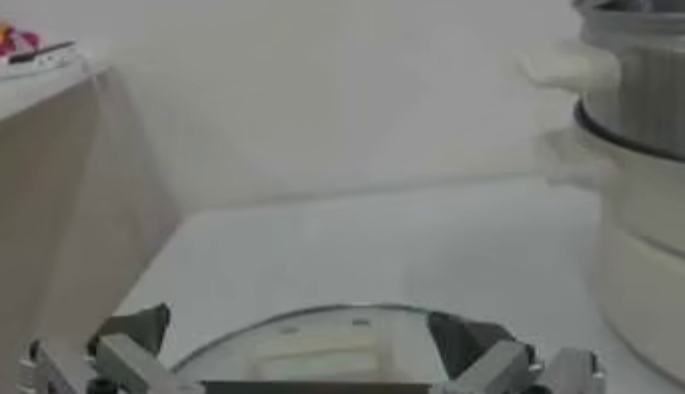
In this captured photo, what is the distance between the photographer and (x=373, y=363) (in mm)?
479

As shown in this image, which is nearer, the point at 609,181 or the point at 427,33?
the point at 609,181

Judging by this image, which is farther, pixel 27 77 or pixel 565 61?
pixel 27 77

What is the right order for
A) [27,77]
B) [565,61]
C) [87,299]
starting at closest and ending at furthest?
1. [565,61]
2. [27,77]
3. [87,299]

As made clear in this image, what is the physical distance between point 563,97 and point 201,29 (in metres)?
0.409

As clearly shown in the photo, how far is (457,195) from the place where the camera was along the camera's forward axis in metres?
0.733

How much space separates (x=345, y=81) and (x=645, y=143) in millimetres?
415

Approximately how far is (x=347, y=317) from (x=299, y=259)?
0.390ft

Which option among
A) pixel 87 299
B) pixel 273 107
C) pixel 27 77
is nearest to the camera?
pixel 27 77

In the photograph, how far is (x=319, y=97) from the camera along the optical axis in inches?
29.77

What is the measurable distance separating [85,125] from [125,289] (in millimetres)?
228

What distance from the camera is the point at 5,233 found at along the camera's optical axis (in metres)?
0.854

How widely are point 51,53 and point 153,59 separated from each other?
0.384ft

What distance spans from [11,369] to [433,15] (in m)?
0.766

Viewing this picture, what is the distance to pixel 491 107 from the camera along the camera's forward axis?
0.744m

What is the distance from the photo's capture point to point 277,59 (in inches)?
29.31

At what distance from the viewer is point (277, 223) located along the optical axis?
73.2 centimetres

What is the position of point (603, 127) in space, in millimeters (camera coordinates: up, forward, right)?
(43, 416, 158)

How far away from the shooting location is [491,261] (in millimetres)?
589

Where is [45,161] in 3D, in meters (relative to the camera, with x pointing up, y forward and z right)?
(0.046, 0.811, -0.383)

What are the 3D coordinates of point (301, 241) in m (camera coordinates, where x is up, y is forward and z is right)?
(-0.044, 0.680, -0.044)

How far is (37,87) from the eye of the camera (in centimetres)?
61.8

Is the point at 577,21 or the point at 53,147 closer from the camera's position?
the point at 577,21
